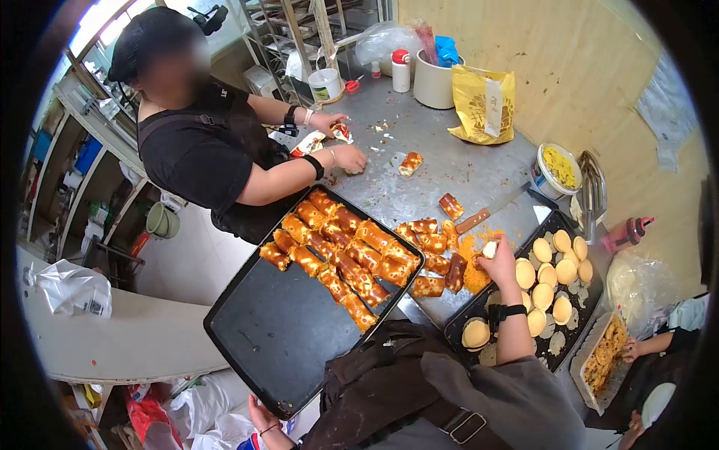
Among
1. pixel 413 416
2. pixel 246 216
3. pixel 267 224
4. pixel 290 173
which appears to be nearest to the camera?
pixel 413 416

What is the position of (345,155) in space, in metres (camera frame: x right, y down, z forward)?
(-0.057, -0.214, 0.627)

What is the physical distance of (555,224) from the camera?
0.593m

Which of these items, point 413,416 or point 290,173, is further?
point 290,173

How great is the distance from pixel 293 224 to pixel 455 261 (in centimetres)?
45.7

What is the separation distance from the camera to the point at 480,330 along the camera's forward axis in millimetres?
495

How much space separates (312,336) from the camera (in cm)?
54.3

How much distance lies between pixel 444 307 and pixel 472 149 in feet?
1.782

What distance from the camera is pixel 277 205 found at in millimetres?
660

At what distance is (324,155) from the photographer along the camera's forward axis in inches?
23.13

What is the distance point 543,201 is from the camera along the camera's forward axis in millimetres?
635

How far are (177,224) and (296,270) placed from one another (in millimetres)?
1798

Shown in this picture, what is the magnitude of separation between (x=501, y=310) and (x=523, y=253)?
258mm

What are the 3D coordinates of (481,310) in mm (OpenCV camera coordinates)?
(309, 209, 536)

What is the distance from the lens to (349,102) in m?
0.851

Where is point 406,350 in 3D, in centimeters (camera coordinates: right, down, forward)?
(8.0, 23.2, 40.5)

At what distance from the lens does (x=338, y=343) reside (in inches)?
20.86

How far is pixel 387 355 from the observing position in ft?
1.291

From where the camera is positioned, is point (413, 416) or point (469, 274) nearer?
point (413, 416)

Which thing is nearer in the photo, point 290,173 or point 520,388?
point 520,388

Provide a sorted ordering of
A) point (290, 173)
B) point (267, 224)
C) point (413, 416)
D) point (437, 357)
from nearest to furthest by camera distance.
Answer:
point (413, 416), point (437, 357), point (290, 173), point (267, 224)

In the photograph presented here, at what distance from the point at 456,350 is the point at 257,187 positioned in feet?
2.057

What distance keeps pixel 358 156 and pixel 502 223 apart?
1.600ft
